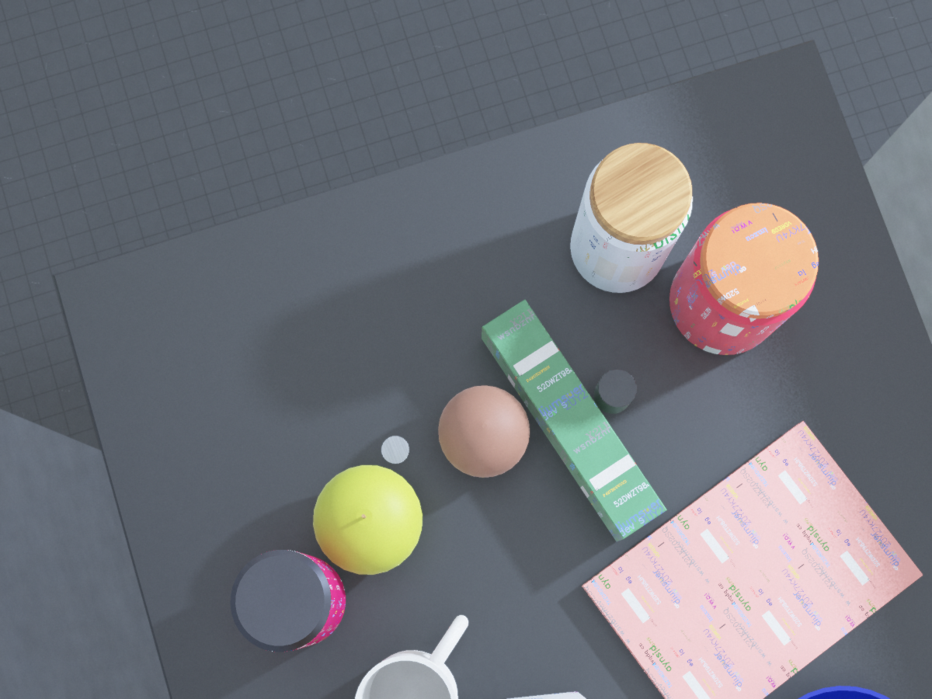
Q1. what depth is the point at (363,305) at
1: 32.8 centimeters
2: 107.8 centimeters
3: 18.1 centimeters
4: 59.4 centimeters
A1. 2

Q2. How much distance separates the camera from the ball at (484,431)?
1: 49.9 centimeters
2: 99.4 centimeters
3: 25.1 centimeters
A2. 2

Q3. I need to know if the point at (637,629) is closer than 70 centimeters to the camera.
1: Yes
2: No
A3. 2

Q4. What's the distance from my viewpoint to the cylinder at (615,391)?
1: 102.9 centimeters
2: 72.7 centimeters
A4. 1

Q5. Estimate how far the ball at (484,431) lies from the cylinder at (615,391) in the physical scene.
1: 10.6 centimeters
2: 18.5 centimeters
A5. 1

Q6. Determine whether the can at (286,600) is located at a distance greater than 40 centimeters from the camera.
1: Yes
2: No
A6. 1

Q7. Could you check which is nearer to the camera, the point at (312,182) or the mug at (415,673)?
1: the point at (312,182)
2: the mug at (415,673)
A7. 2

